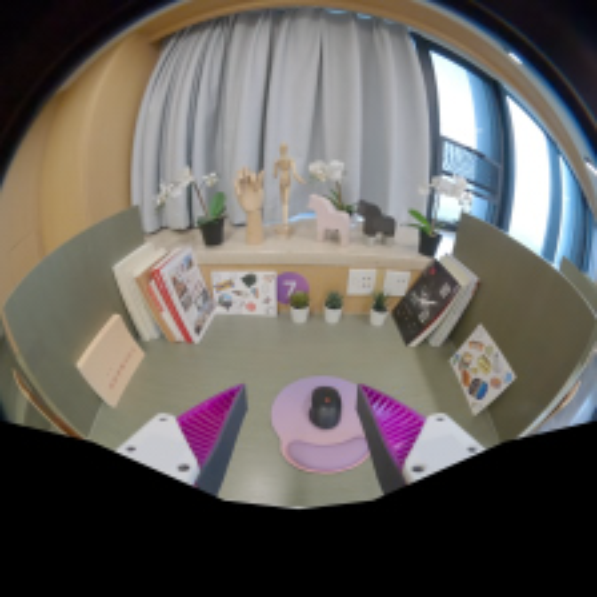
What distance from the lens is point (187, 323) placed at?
1.976 feet

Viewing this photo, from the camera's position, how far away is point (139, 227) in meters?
0.599

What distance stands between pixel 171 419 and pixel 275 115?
1.036m

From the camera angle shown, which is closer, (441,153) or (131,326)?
(131,326)

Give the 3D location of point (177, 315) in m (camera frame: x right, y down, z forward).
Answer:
(-0.339, 0.050, 0.587)

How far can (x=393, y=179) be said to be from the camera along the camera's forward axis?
33.68 inches

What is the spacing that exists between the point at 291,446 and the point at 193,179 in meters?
0.725

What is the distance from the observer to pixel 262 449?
1.270 feet

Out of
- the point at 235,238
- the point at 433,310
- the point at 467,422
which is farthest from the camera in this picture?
the point at 235,238

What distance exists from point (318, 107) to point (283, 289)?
0.828 metres

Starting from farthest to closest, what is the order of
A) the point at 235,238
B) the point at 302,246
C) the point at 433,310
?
the point at 235,238 > the point at 302,246 > the point at 433,310

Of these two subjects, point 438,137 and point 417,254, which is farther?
point 438,137

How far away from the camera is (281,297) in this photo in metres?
0.754

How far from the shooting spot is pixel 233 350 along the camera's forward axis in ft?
2.055

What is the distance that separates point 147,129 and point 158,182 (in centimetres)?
29.7

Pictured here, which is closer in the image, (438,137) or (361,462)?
(361,462)

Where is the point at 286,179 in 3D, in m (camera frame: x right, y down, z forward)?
(-0.042, -0.400, 0.721)

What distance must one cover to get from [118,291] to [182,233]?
461mm

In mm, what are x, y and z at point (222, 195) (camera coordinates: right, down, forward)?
(-258, -344, 706)

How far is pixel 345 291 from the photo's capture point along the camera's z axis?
0.738 m

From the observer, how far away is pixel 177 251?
61.9 centimetres

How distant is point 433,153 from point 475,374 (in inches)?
41.56

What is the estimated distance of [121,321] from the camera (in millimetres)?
508
